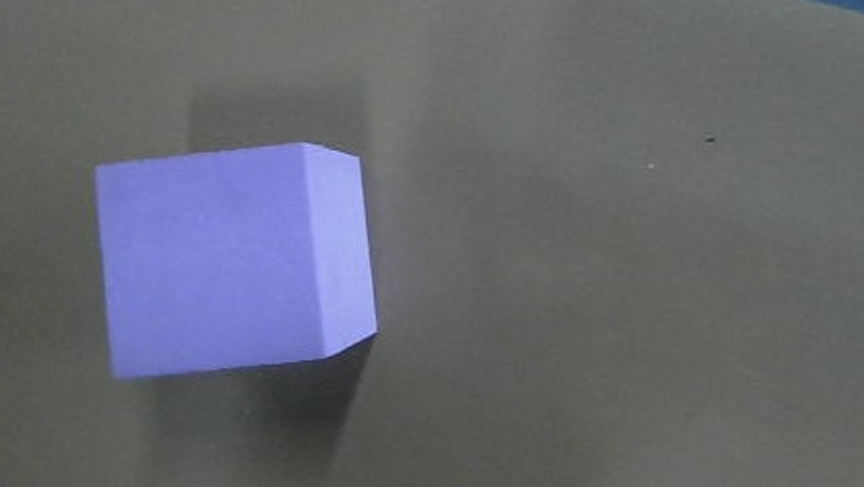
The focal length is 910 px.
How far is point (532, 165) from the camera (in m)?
0.31
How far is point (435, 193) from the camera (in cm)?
31.0
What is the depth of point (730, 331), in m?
0.30
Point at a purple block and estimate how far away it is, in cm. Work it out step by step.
Location: (234, 250)
Opposite edges: (106, 272), (366, 245)
Span in the image = sqrt((366 - 106)**2 + (272 - 245)**2) = 261 px
Physical span ~ 7.7 cm
Depth = focal length * physical span / span in the image = 910 * 7.7 / 261 = 26.8 cm
